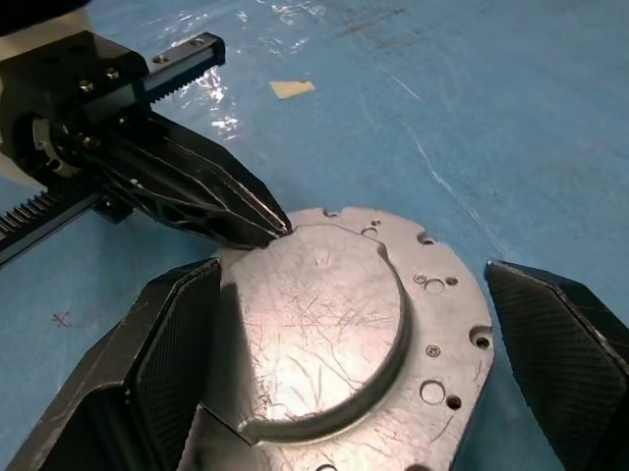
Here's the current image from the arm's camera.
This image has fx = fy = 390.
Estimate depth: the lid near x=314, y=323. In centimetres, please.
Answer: I'd say 9.5 cm.
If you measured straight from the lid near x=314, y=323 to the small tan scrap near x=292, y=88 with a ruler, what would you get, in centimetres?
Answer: Looks like 20.6 cm.
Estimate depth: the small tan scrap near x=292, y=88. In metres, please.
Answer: 0.260 m, roughly.
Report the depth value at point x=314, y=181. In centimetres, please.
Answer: It's 19.5 cm away.
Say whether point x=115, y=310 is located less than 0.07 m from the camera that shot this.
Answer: no
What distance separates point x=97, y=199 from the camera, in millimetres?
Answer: 135 mm or so.
